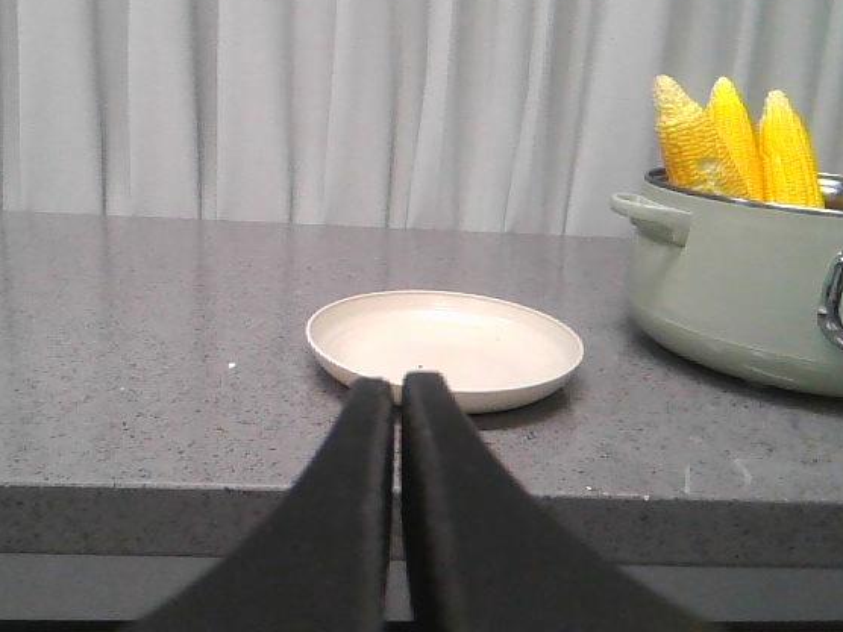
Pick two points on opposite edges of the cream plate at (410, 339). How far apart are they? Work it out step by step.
Physical size ≈ 19.1 cm
Opposite edges: (310, 317), (572, 375)
Size in pixels = √((572 − 310)² + (375 − 317)²) = 268 px
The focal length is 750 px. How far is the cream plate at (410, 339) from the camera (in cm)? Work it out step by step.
Distance = focal length × physical size ÷ size in pixels = 750 × 19.1 ÷ 268 = 53.5 cm
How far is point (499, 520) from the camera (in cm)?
7.6
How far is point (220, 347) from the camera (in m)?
0.56
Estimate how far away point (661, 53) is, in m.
0.95
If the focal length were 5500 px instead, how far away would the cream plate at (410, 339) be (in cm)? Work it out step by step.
Distance = focal length × physical size ÷ size in pixels = 5500 × 19.1 ÷ 268 = 392.0 cm
